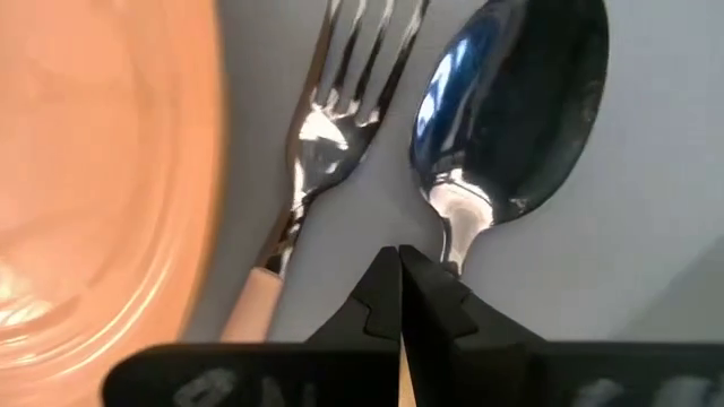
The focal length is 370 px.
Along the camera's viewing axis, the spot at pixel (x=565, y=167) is 3.7 inches out.
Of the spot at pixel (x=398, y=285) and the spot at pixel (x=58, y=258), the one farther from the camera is the spot at pixel (x=58, y=258).
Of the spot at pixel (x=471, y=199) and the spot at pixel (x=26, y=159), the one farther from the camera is the spot at pixel (x=26, y=159).
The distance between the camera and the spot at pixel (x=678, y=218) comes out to 3.8 inches.
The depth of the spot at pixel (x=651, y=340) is 3.8 inches.
